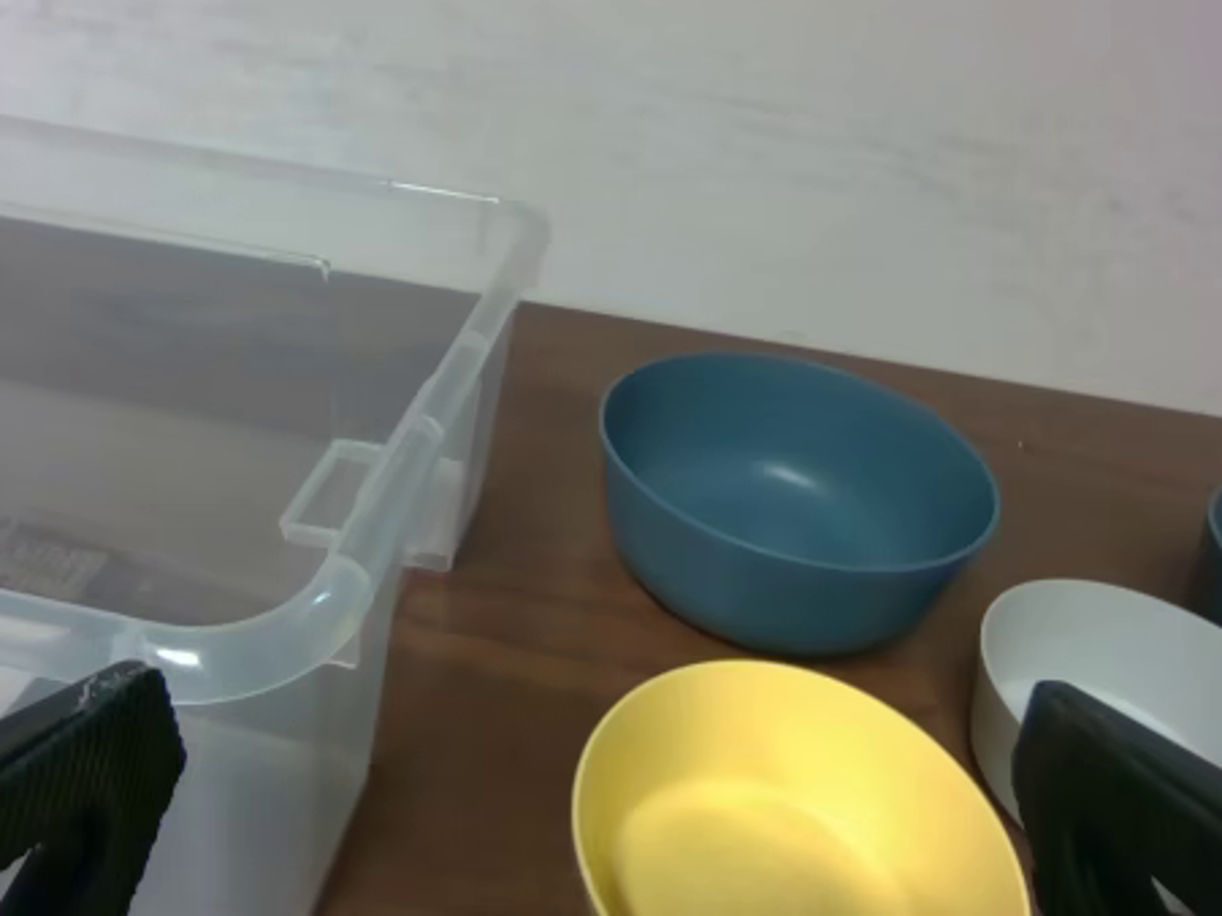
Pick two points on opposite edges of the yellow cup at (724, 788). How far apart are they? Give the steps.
Real size: about 11.5 cm
Edges: (575, 788), (976, 788)
Apparent size = 976 - 575 = 401 px
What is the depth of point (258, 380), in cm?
41.5
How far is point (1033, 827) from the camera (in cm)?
9.1
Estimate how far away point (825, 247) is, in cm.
56.8
